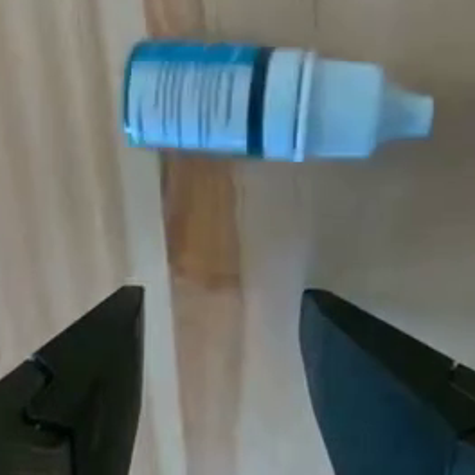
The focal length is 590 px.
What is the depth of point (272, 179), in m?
0.107
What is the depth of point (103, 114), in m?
0.112
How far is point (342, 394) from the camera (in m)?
0.087
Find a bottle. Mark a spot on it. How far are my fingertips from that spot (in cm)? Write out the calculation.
Where the fingertips would meet: pixel (232, 320), depth: about 11.0 cm
Bottle: pixel (252, 101), depth: about 9.0 cm
Ahead = object depth - fingertip depth = 9.0 - 11.0 = -2.0 cm
Right of the fingertips: about 0.1 cm
Down from the fingertips: about -3.7 cm
Total distance = sqrt(ahead^2 + right^2 + down^2) = sqrt((-2.0)^2 + 0.1^2 + (-3.7)^2) = 4.2 cm
